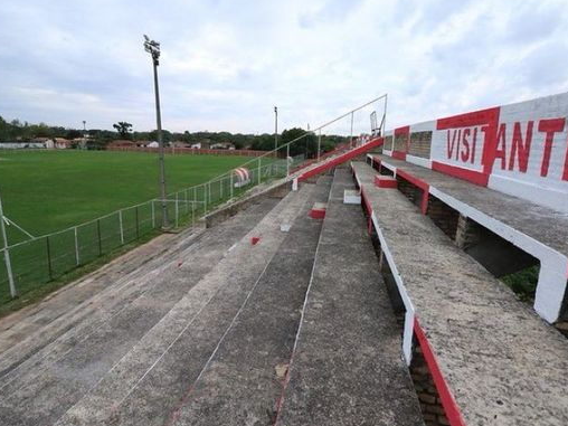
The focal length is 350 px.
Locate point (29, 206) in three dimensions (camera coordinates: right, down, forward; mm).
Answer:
(-13257, -347, 17539)

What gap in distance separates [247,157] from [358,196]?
2219 inches

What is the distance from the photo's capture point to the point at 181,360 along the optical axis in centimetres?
433

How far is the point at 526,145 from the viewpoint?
14.9 ft

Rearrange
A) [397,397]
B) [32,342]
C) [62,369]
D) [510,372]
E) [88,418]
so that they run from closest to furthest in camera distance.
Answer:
[510,372]
[397,397]
[88,418]
[62,369]
[32,342]

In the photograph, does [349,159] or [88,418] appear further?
[349,159]

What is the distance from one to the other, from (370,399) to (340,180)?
13.5m

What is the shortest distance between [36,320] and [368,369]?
739 cm

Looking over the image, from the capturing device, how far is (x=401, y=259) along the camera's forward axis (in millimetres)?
3754

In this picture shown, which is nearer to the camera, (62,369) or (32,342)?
(62,369)

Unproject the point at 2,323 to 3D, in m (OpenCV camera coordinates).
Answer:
(-5.90, 2.32, 7.05)

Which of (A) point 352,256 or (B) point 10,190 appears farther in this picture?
(B) point 10,190

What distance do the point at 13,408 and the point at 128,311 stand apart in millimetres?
2461

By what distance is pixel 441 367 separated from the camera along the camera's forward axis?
2.11 metres

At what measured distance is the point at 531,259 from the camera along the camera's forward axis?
4687 mm

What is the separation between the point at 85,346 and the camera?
205 inches

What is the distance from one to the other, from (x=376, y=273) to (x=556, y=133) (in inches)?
103

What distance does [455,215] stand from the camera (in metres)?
5.88

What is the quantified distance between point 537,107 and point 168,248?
10935mm

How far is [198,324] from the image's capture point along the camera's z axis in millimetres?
5115

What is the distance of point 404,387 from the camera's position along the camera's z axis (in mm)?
2827

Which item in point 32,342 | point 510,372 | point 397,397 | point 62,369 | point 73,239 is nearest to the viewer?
point 510,372

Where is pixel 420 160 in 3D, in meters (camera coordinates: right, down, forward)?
(3.76, -1.45, 9.80)
